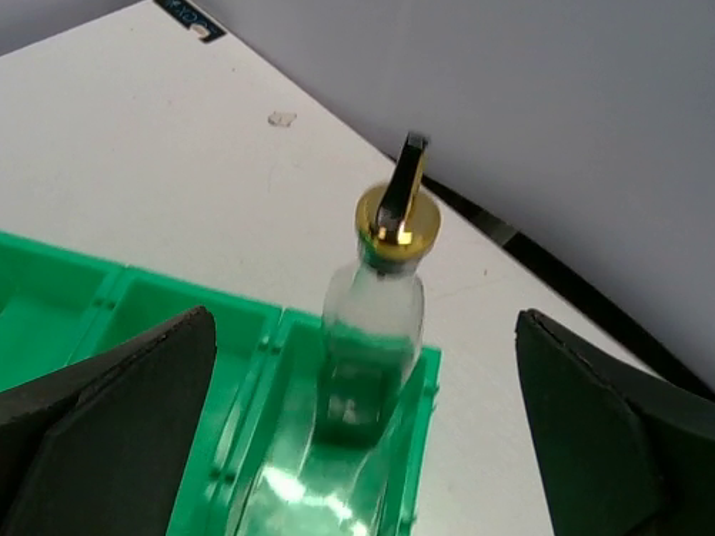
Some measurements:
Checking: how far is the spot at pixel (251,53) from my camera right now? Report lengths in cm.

The camera is 68.0 cm from the spot at pixel (251,53).

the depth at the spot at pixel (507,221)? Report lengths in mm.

Depth: 598 mm.

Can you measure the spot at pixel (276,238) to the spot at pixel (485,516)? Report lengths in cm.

Estimated: 30.5 cm.

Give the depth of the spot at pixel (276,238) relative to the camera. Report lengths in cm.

The spot at pixel (276,238) sits about 54.2 cm away.

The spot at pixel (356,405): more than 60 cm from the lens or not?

No

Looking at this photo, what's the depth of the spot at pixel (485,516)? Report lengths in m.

0.426 m.

